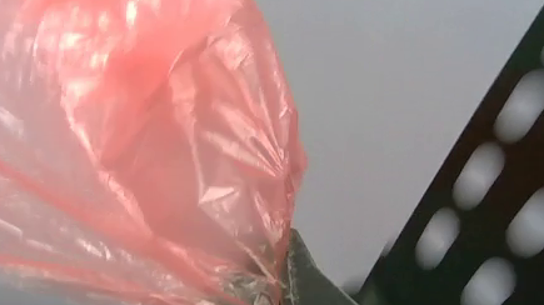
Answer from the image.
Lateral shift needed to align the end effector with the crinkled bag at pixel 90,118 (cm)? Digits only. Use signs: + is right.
-5.8

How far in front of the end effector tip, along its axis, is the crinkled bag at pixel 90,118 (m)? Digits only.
0.029

